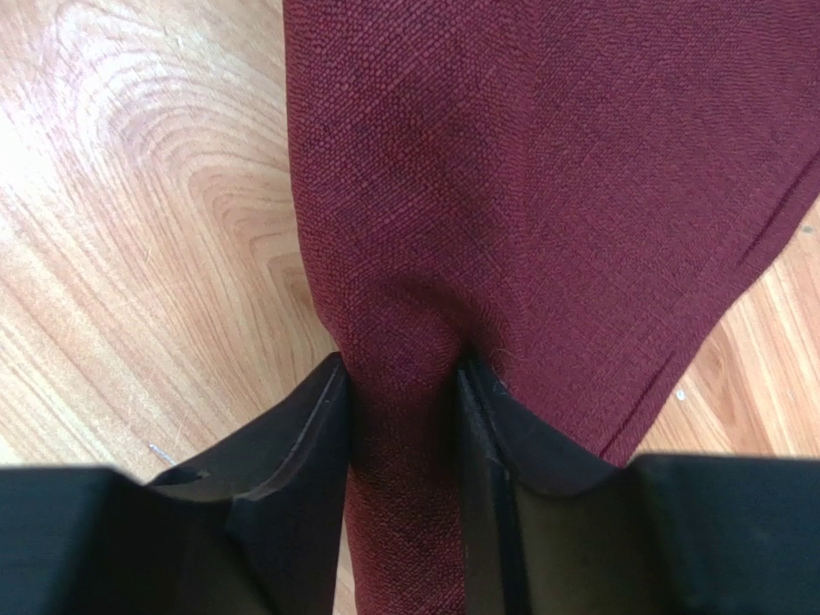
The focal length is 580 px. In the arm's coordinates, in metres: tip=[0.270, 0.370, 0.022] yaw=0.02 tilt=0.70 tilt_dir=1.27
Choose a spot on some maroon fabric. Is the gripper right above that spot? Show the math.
Maroon fabric: pixel (571, 142)
Going straight down, the gripper lands at: (397, 368)
Gap right in the image ≈ 0.048 m
Gap up in the image ≈ 0.057 m
Image right, in the arm's axes = (cos(yaw), sin(yaw)) = (cos(0.02), sin(0.02)) = (1.000, 0.020)
Image up, in the arm's axes = (-sin(yaw), cos(yaw)) = (-0.020, 1.000)
Move = gap right * image right + gap up * image up = 0.048 * (1.000, 0.020) + 0.057 * (-0.020, 1.000) = (0.047, 0.058) m
Target = tip + move = (0.270, 0.370) + (0.047, 0.058) = (0.317, 0.428) m
Distance to move = sqrt(0.047^2 + 0.058^2) = 0.075 m
Lined up (within 0.02 m)? 0.075 >= 0.02, so no
